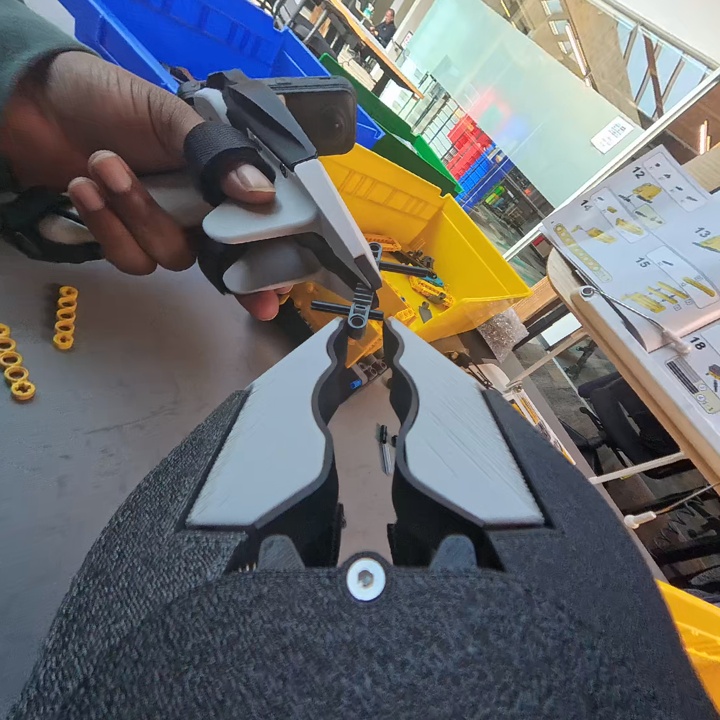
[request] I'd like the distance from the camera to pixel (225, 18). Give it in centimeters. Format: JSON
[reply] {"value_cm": 42.1}
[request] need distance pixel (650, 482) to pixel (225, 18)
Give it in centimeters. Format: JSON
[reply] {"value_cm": 343.8}
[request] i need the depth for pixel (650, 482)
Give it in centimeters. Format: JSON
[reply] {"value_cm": 254.5}
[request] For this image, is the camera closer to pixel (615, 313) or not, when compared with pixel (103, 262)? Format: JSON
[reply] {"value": false}
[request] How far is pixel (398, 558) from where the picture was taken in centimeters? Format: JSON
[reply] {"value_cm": 22.6}
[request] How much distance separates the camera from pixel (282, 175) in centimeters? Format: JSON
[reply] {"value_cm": 16.2}
